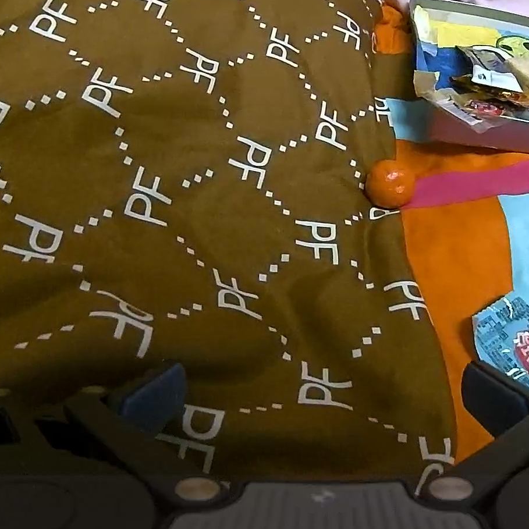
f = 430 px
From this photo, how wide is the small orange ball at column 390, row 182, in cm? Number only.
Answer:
3.6
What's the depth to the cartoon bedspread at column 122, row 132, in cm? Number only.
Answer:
21.3
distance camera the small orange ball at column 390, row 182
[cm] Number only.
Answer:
30.4
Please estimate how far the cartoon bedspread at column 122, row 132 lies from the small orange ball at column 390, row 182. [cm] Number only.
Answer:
18.4
